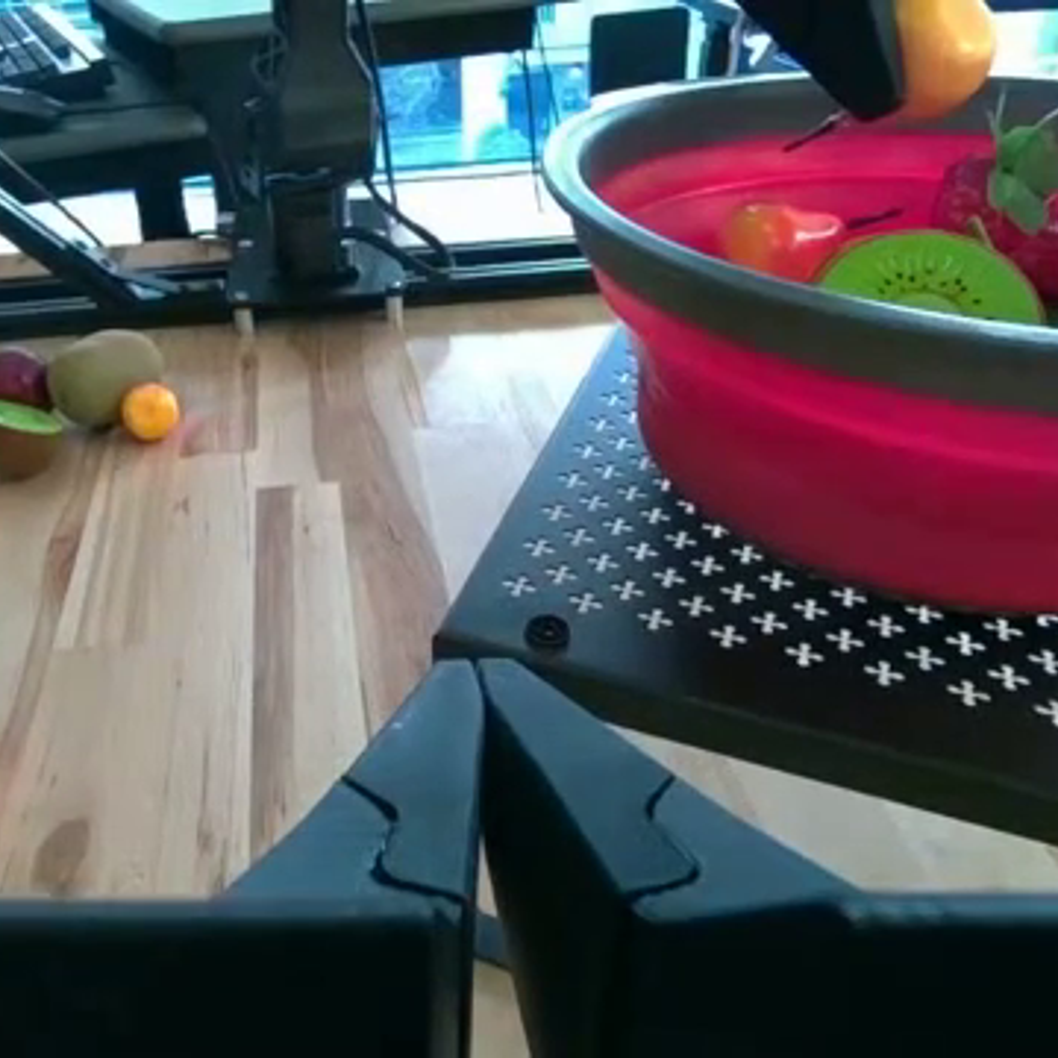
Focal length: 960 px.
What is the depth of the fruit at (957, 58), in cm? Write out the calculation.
Physical size ≈ 2.2 cm
Opposite edges: (903, 58), (991, 58)
Apparent size = 991 - 903 = 88 px
Depth = focal length * physical size / apparent size = 960 * 2.2 / 88 = 24.0 cm
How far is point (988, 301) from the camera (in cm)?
21.0
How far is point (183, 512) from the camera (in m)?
0.495
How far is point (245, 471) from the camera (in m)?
0.524
